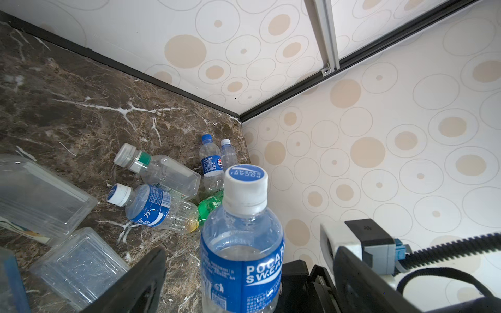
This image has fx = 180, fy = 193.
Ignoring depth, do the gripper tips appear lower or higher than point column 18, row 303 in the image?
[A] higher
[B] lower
A
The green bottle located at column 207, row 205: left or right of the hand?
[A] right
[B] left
B
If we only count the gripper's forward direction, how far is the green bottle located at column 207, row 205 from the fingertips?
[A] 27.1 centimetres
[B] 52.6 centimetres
A
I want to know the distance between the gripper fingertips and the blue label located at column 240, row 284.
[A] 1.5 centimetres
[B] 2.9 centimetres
B
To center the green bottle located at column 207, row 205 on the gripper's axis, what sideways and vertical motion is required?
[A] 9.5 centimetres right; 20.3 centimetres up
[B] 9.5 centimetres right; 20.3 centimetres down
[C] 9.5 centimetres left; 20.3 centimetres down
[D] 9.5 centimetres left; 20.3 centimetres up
C
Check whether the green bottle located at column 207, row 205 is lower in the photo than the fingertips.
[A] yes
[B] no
B
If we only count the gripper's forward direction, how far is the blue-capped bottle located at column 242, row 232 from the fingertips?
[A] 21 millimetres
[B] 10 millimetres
A
